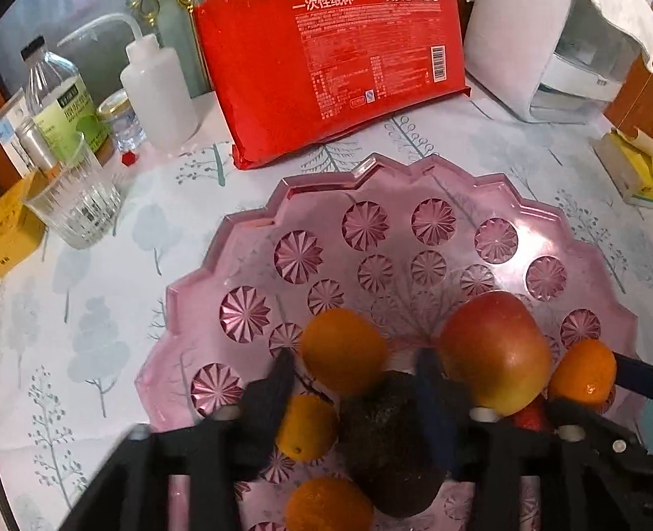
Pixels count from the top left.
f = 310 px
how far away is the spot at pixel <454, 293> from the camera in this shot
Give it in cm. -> 18.3
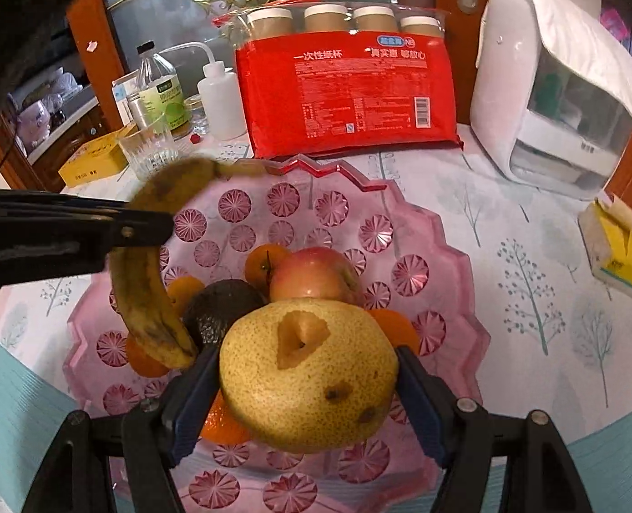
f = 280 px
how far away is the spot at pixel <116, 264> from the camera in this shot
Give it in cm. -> 12.2
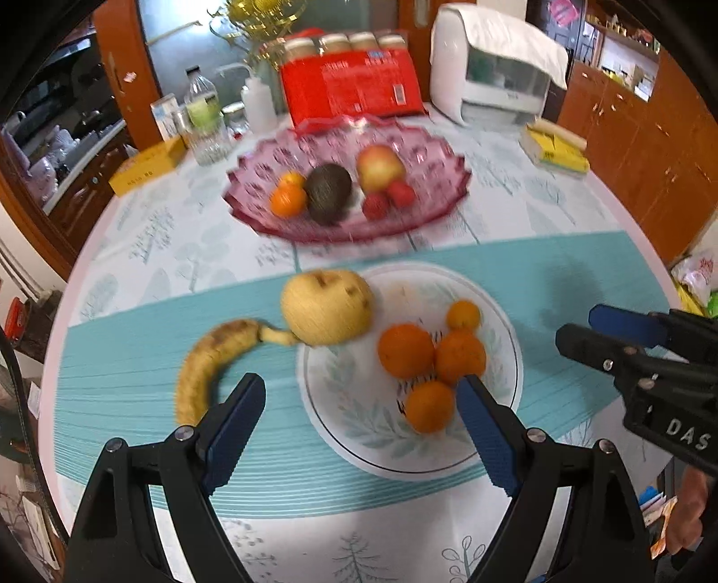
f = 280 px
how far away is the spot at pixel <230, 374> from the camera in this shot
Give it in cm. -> 22.4
